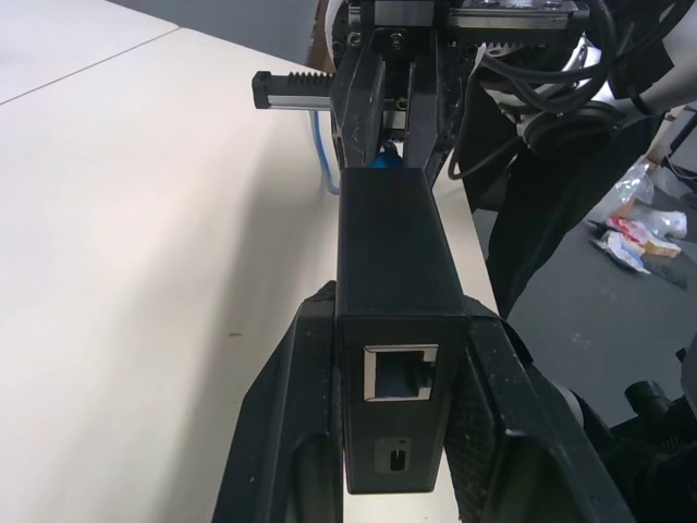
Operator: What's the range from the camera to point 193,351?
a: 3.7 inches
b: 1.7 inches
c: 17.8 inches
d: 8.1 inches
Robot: d
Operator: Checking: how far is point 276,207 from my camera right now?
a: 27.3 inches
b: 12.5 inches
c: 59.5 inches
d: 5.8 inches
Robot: b
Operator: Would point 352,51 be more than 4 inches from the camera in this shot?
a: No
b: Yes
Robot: b
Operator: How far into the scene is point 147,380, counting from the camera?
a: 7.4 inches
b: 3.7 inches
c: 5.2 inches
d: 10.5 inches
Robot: a
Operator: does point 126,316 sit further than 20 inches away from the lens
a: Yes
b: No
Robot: b
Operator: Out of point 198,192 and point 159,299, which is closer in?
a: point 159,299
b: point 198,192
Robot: a
